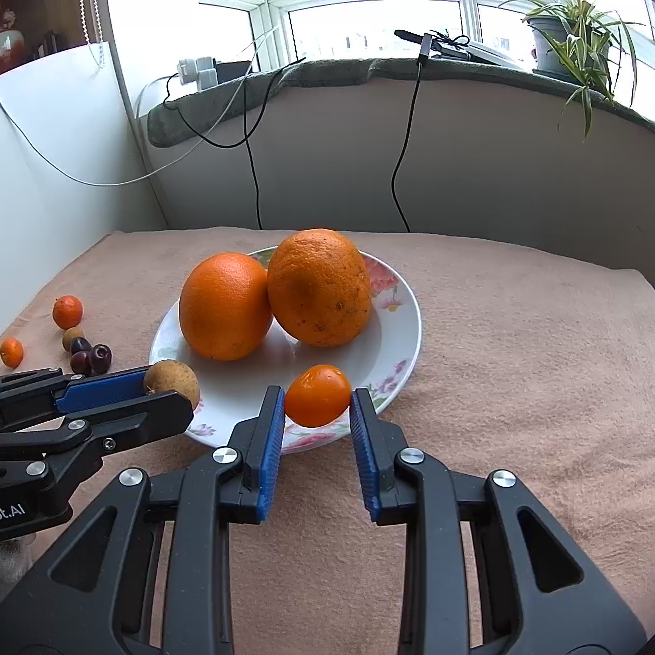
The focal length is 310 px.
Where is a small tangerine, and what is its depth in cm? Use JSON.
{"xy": [317, 394], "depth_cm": 11.7}
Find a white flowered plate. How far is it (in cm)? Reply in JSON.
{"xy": [405, 323], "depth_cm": 18.2}
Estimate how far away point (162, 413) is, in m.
0.109
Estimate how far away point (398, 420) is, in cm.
16.6
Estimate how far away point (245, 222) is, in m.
0.530
